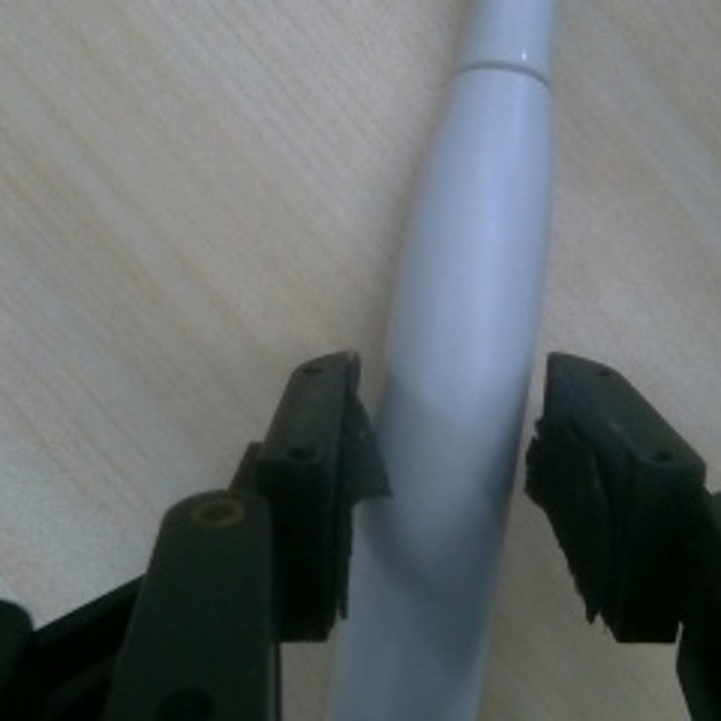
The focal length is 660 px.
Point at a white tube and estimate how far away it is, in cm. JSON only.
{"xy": [473, 271], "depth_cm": 8.5}
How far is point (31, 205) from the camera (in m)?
0.117
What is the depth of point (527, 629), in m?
0.129
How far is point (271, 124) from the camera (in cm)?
11.9
